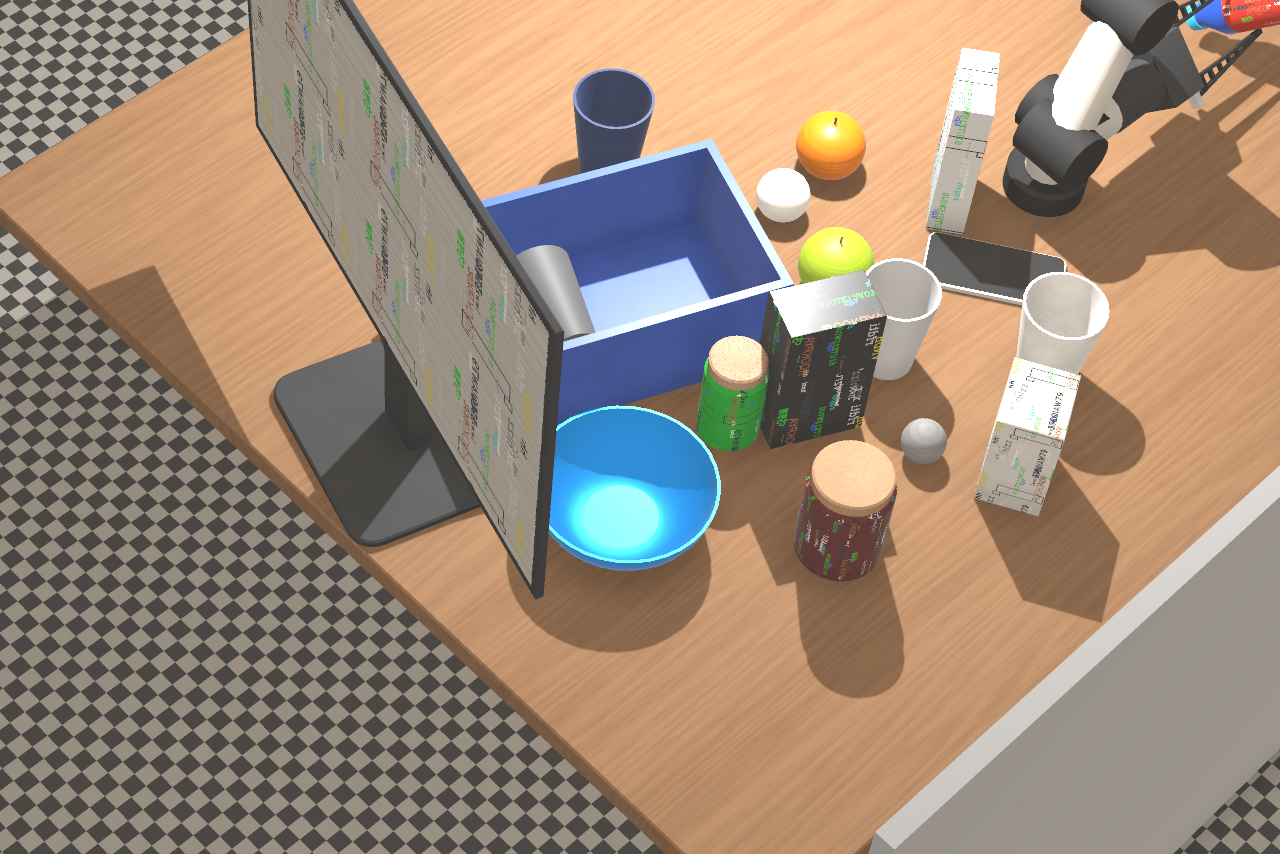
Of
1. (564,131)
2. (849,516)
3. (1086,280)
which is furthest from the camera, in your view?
(564,131)

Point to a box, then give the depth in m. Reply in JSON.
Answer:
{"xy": [963, 140], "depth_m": 2.681}

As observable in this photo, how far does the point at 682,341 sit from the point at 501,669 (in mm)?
377

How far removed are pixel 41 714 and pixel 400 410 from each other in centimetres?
79.9

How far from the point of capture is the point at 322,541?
128.20 inches

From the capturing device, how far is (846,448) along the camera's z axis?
2.467 metres

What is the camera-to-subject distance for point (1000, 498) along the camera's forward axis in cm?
258.4

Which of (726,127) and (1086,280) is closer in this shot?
(1086,280)

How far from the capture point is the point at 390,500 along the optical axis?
8.314 ft

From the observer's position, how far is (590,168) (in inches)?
108.98

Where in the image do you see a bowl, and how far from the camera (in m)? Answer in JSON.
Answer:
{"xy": [630, 488], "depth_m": 2.569}

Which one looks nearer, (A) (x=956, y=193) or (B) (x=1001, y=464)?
(B) (x=1001, y=464)

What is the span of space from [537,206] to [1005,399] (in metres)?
0.506

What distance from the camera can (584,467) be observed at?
2568 mm

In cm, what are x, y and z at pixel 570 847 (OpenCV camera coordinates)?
(-7.9, 48.1, 303.7)

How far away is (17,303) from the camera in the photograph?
3.437 metres

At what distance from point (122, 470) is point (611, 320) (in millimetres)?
877

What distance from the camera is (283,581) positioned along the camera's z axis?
3.219m

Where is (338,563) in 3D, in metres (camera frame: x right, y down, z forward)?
(-0.368, 0.166, 3.239)
